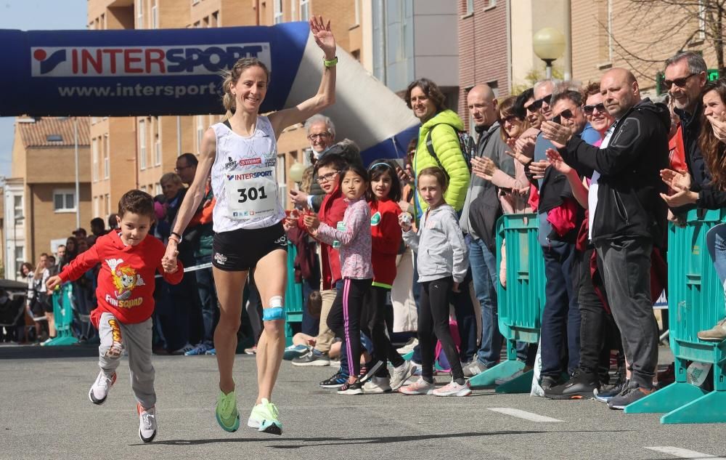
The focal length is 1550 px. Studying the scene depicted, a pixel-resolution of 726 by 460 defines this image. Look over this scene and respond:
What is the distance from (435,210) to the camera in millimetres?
11773

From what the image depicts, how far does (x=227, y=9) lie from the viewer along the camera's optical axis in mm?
62531

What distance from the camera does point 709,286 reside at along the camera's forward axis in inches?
366

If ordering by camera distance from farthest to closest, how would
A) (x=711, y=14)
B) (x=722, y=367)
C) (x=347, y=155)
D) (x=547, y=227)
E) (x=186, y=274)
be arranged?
(x=711, y=14) → (x=186, y=274) → (x=347, y=155) → (x=547, y=227) → (x=722, y=367)

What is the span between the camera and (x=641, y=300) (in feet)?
31.9

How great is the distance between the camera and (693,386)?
9539 millimetres

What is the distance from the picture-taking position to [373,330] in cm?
1173

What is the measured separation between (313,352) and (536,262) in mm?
4122

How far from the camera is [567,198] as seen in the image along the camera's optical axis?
10617 mm

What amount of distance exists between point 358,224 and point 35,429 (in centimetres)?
323

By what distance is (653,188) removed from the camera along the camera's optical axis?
9.70m

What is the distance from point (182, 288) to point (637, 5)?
1280cm

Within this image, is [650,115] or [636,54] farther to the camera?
[636,54]

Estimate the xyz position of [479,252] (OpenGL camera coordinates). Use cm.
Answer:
(93, -18, -1238)

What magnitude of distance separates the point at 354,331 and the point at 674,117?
9.29ft

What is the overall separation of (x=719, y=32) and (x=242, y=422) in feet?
44.3

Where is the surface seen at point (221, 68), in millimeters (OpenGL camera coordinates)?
(-1646, 1869, -17953)

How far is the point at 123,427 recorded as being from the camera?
373 inches

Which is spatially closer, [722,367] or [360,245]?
[722,367]

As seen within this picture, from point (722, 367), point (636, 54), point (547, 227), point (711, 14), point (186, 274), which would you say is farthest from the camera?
point (636, 54)

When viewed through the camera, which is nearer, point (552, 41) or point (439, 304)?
point (439, 304)

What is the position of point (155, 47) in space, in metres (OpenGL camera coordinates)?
(-2.41, 2.12, -18.02)

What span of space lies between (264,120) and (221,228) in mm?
689
